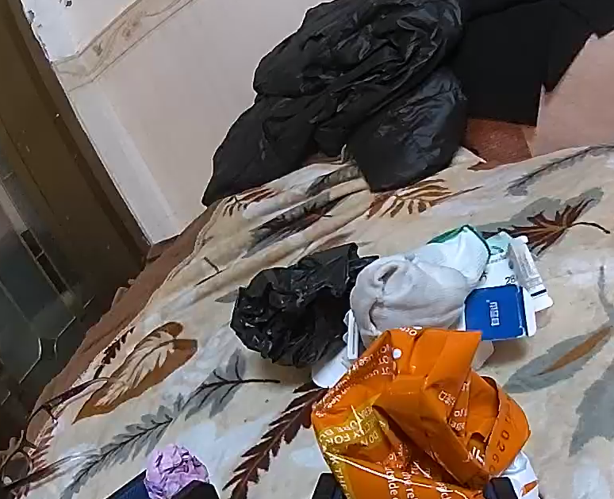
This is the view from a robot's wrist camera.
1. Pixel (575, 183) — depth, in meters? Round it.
Estimated at 0.44 m.
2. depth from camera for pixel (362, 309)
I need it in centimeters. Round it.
25 cm or so.
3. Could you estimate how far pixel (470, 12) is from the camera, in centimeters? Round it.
Depth: 63 cm.
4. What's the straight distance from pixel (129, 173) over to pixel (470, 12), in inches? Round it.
It's about 36 in.
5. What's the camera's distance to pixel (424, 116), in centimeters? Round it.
61 cm, roughly.
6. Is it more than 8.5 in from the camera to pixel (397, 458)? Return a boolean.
false
